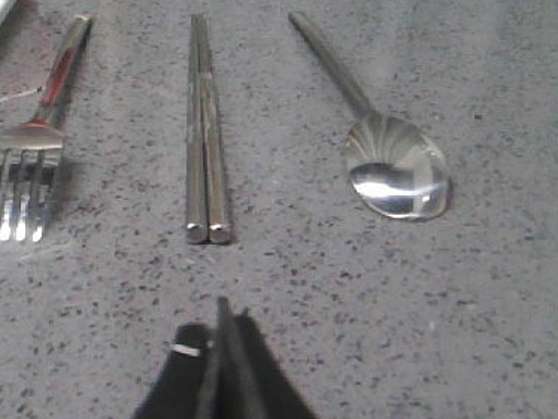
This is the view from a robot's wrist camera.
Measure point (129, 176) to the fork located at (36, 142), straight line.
34 mm.
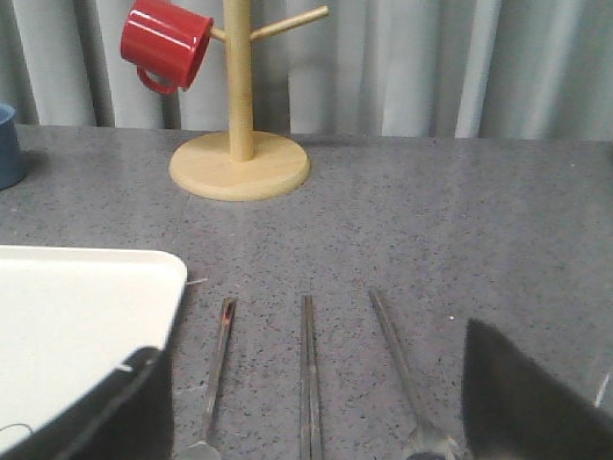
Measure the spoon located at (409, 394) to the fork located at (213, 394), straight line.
123 mm.
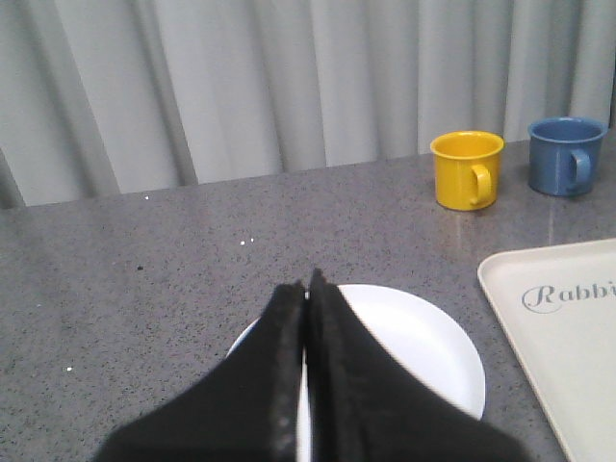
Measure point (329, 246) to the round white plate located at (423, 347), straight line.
177 mm.
